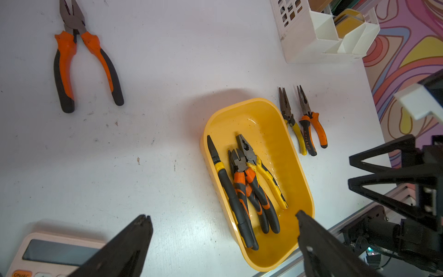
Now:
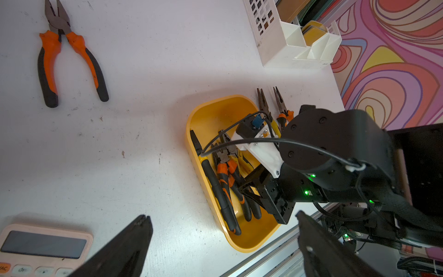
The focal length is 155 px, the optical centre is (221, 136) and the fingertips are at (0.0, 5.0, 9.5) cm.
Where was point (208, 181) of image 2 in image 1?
[225, 192]
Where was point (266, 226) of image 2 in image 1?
[285, 243]
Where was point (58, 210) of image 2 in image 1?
[76, 218]
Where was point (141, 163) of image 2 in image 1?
[156, 170]
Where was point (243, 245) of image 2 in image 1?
[260, 262]
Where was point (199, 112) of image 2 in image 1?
[217, 117]
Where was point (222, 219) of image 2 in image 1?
[239, 234]
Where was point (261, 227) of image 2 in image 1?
[279, 244]
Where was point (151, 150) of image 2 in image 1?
[166, 157]
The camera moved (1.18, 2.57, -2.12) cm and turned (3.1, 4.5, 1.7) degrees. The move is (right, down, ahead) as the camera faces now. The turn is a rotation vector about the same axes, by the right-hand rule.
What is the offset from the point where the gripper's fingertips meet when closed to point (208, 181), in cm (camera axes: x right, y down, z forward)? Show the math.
In image 1: (225, 192)
Lens distortion: small
Without the rotation = (225, 192) rotated by (-3.1, -4.5, -1.7) degrees = (215, 202)
Parallax in y = 202 − 181 = 21 px
Pixels from centre = 202 − 136 = 66 px
Depth = (focal length × move down − pixels from centre × move ahead) / parallax = (155 × 2.57 − 66 × (-2.12)) / 21 = (398.35 − (-139.92)) / 21 = 538.27 / 21 = 25.6 cm
Right of the camera ≈ -2.2 cm
Down from the camera ≈ 7.0 cm
Offset = (right, down, depth) − fingertips = (-2.2, 7.0, 25.6) − (0.0, 5.0, 9.5) = (-2.2, 2.0, 16.1) cm
If I closed now, would that point be between the fingertips? no
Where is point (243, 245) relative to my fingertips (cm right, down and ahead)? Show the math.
In image 1: (260, 262)
Lens distortion: small
Without the rotation = (260, 262) rotated by (-3.1, -4.5, -1.7) degrees = (253, 273)
Parallax in y = 273 − 245 = 28 px
Pixels from centre = 273 − 136 = 137 px
Depth = (focal length × move down − pixels from centre × move ahead) / parallax = (155 × 2.57 − 137 × (-2.12)) / 28 = (398.35 − (-290.44)) / 28 = 688.79 / 28 = 24.6 cm
Right of the camera ≈ 3.5 cm
Down from the camera ≈ 16.2 cm
Offset = (right, down, depth) − fingertips = (3.5, 16.2, 24.6) − (0.0, 5.0, 9.5) = (3.5, 11.2, 15.1) cm
If I closed now, would that point be between the fingertips? no
